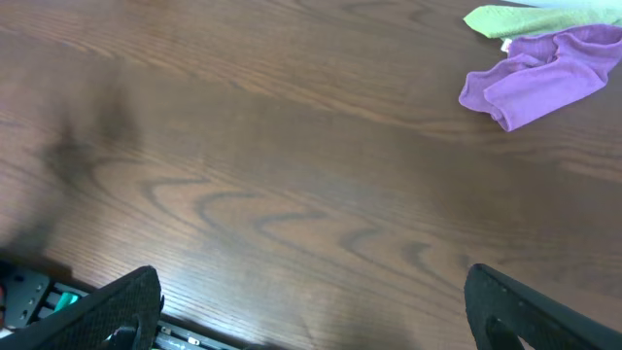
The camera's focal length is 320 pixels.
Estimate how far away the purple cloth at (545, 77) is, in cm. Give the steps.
Physical size ≈ 13.4 cm
Edges: (527, 37), (560, 107)
Size in the image = √((560 − 527)² + (107 − 37)²) = 77 px
Distance = focal length × physical size / size in the image = 320 × 13.4 / 77 = 55.7 cm
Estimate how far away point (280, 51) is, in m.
0.599
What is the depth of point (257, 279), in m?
0.457
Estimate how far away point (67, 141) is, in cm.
54.5
